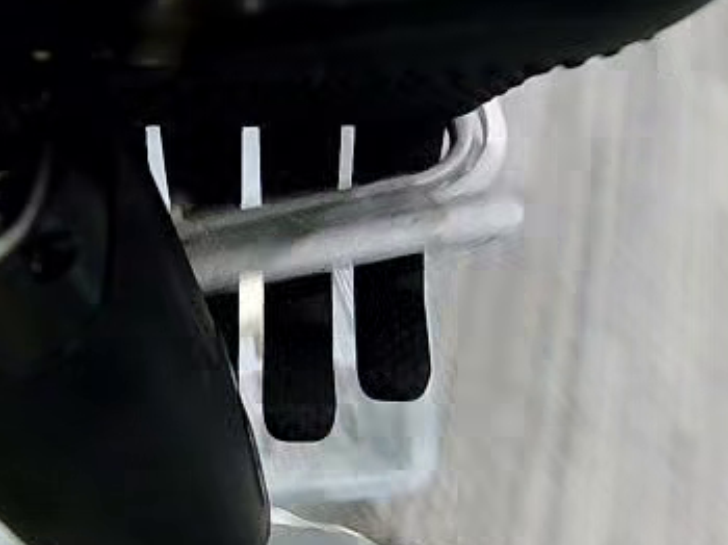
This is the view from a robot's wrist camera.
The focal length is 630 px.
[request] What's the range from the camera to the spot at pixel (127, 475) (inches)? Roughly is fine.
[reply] 3 inches
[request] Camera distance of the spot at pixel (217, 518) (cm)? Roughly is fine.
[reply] 8 centimetres
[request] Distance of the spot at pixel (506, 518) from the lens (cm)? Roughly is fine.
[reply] 63 centimetres
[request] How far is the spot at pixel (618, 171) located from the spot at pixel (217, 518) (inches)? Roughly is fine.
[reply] 32 inches
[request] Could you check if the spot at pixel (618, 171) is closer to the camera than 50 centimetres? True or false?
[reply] false
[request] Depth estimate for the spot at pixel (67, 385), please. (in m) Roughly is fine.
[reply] 0.06 metres
